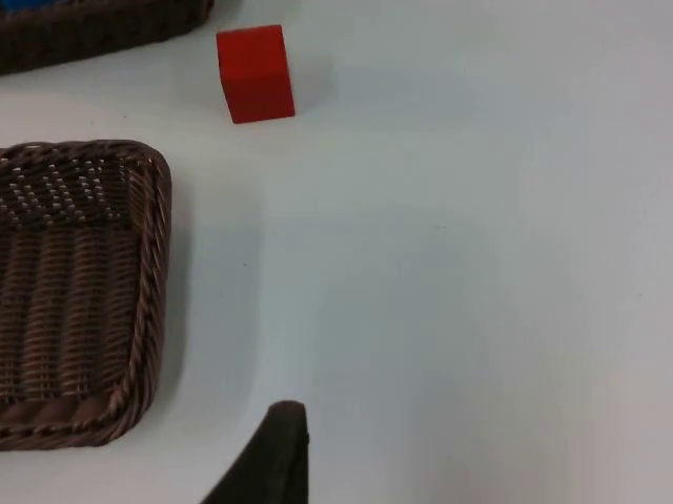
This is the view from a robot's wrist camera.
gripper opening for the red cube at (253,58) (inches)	1.9
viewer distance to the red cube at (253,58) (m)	0.469
